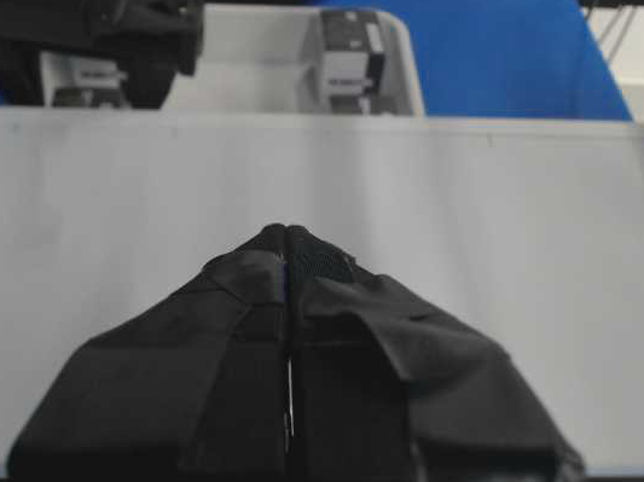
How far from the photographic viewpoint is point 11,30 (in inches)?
16.54

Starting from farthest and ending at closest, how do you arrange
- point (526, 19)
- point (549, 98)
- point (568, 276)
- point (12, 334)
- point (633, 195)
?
point (526, 19) > point (549, 98) > point (633, 195) > point (568, 276) > point (12, 334)

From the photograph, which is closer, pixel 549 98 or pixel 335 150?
pixel 335 150

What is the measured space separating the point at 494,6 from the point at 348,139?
0.330m

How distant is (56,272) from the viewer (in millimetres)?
390

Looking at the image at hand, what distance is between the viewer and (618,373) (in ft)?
1.252

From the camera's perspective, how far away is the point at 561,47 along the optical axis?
0.685m

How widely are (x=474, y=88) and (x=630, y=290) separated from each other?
0.890 feet

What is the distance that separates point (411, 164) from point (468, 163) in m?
0.035

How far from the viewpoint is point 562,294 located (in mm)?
411

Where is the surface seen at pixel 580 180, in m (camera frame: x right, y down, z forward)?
(0.155, -0.036, 0.466)

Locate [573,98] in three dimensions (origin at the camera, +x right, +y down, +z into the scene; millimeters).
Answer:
(208, -118, 641)

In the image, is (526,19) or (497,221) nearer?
(497,221)

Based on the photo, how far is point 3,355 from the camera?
1.173 feet

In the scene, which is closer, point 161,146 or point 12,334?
point 12,334

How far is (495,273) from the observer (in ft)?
1.364

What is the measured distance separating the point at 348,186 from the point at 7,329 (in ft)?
0.653

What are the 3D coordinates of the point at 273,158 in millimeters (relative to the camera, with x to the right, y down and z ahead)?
(-29, -49, 456)

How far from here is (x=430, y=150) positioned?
47.2 cm

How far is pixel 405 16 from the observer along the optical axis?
2.290ft

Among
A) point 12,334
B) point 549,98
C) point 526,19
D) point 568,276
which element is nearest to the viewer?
point 12,334

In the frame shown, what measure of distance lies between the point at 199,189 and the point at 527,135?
0.680 ft

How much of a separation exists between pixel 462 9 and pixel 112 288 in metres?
0.468
